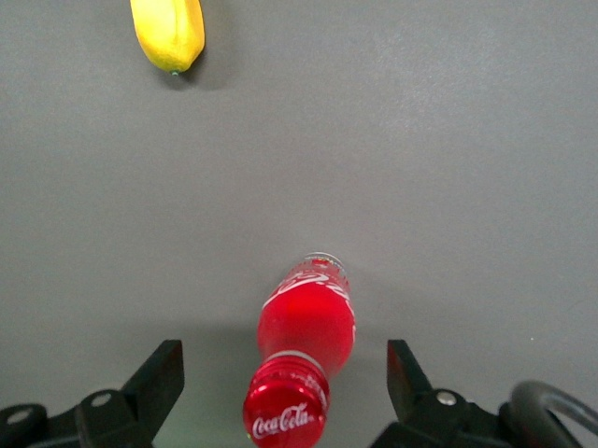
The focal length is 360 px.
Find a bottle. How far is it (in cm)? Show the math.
Position in the image: (306, 327)
Opposite edges: (258, 344), (346, 360)
Apparent size = sqrt((346 - 258)^2 + (360 - 344)^2) = 89 px
Real size ≈ 3.8 cm
Depth = focal length * real size / apparent size = 360 * 3.8 / 89 = 15.4 cm
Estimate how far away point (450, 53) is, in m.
0.277
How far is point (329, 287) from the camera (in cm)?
17.2
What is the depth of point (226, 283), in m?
0.300
